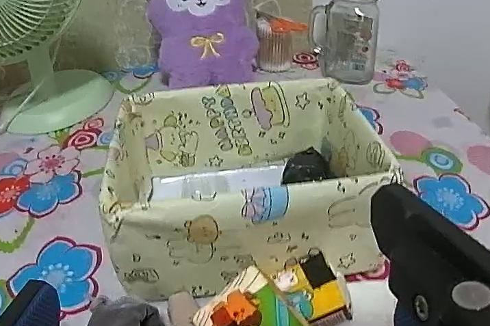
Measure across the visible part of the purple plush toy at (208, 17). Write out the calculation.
Real span ≈ 12.7 cm
Edges: (156, 29), (245, 10)
Span in the image = √((245 - 156)² + (29 - 10)²) = 91 px
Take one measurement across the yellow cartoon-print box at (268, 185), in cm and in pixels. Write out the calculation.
Real span ≈ 19.2 cm
Edges: (99, 201), (400, 173)
Span in the image = √((400 - 99)² + (201 - 173)²) = 302 px
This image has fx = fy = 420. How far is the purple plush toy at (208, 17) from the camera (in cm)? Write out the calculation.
Depth = focal length × real span / span in the image = 420 × 12.7 / 91 = 58.6 cm
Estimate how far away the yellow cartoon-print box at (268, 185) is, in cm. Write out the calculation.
Depth = focal length × real span / span in the image = 420 × 19.2 / 302 = 26.7 cm
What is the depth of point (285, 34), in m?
0.596
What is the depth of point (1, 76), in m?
0.655
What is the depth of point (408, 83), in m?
0.589
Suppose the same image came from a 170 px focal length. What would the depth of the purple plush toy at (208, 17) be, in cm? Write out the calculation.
Depth = focal length × real span / span in the image = 170 × 12.7 / 91 = 23.7 cm
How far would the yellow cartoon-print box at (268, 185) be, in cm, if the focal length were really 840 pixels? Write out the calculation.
Depth = focal length × real span / span in the image = 840 × 19.2 / 302 = 53.4 cm
